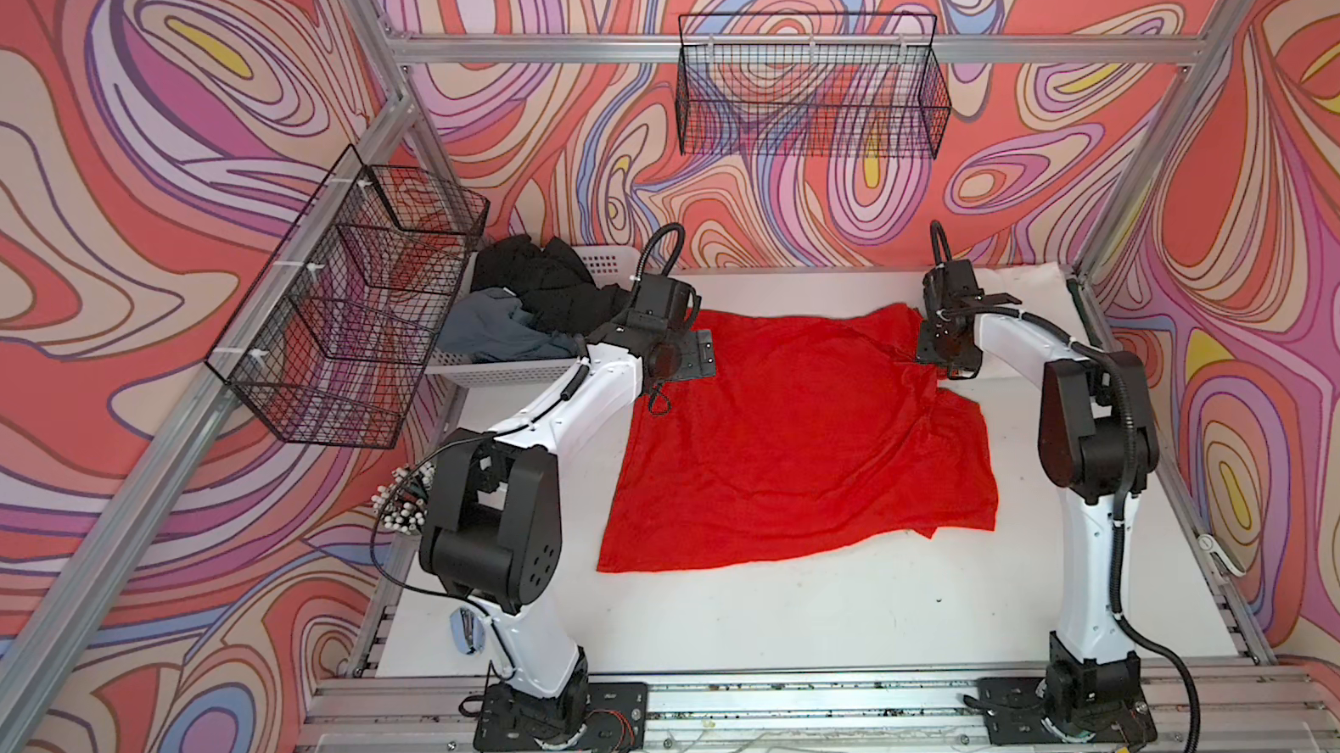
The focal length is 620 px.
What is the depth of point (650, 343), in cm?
66.9
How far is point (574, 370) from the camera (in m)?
0.607
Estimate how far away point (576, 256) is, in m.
1.136
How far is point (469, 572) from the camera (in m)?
0.480
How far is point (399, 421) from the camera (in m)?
0.663
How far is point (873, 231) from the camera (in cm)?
122.8
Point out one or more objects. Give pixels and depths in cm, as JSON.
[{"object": "black garment in basket", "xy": [554, 284], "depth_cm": 107.9}, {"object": "grey garment in basket", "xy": [490, 326], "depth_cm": 101.0}]
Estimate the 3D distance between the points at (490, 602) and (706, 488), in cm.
44.9
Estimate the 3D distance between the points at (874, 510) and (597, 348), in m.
0.491
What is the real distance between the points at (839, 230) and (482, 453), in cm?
86.7
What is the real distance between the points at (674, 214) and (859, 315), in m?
0.402
